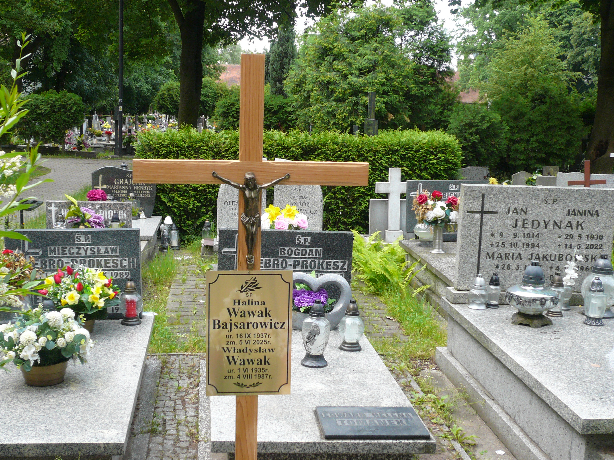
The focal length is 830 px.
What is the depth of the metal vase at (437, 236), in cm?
655.1
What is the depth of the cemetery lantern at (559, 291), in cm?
469.9
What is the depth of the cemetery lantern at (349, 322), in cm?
430.2
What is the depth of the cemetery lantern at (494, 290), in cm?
436.2
